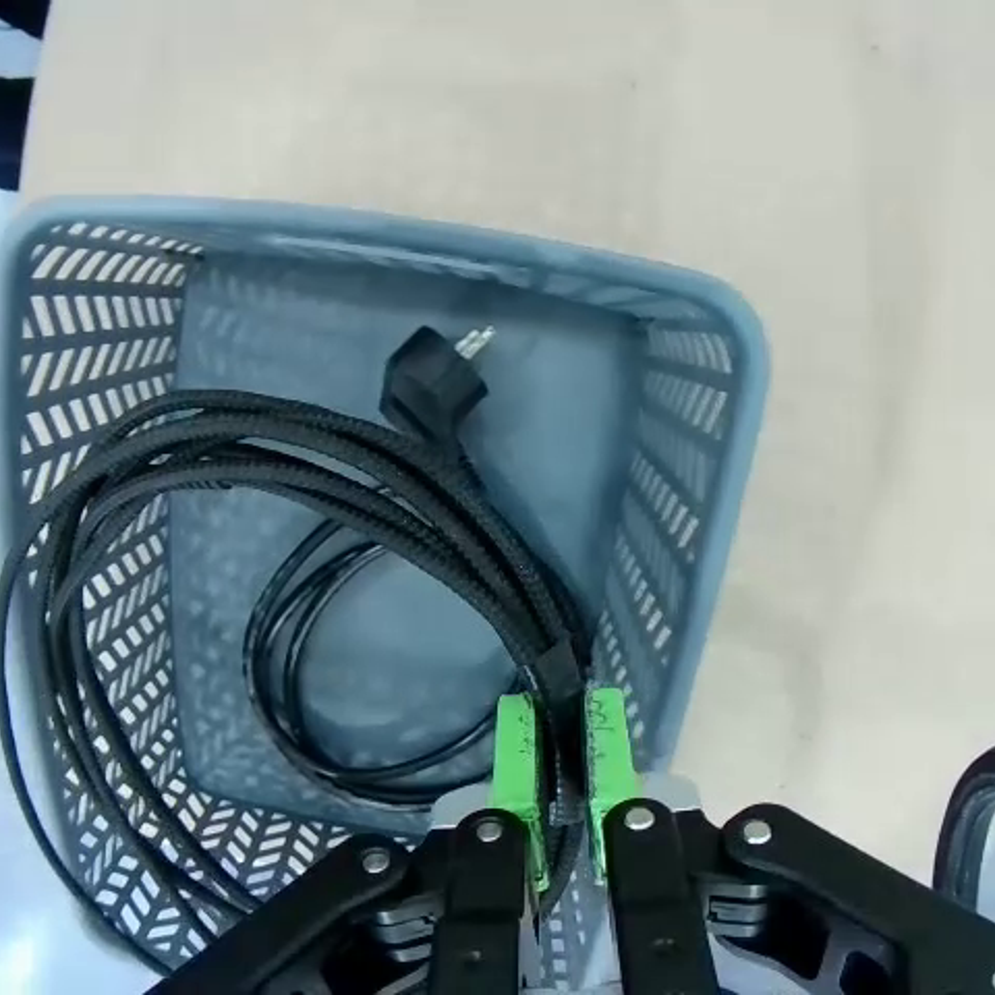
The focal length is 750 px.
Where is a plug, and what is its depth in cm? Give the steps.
Location: (432, 382)
Opposite edges: (384, 374), (486, 388)
Span in the image = √((486 − 384)² + (388 − 374)²) = 103 px
Real span ≈ 3.9 cm
Distance from the camera = focal length × real span ÷ span in the image = 750 × 3.9 ÷ 103 = 28.4 cm
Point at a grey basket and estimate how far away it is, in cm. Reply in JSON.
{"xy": [612, 436], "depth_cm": 31.7}
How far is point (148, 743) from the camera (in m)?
0.306
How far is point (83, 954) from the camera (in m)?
1.437
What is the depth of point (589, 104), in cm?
27.9
